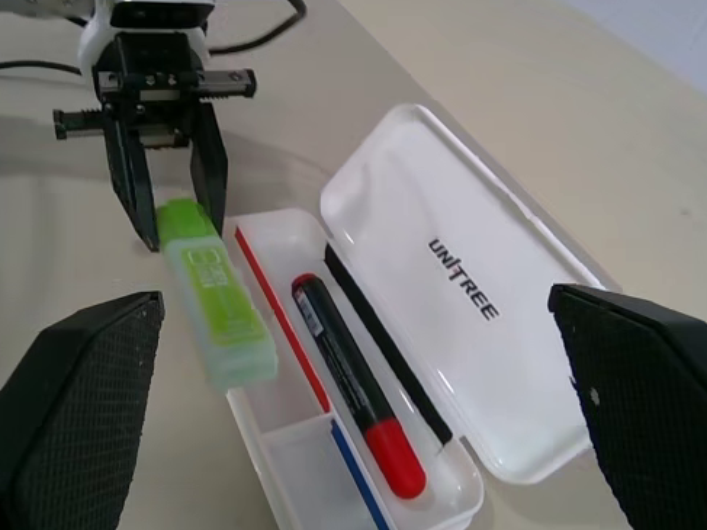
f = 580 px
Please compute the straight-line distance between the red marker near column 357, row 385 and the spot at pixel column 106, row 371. 0.214 m
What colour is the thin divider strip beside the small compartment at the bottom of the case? The strip is blue.
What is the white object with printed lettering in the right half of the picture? The open lid of a case
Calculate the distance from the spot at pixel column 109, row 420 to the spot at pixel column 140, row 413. 0.014 m
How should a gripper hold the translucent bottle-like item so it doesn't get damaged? Gently, without squeezing hard
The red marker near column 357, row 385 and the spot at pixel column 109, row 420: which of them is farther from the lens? the red marker near column 357, row 385
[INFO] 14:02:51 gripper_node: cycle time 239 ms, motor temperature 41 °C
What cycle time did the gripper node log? The gripper node logged a cycle time of 239 ms.
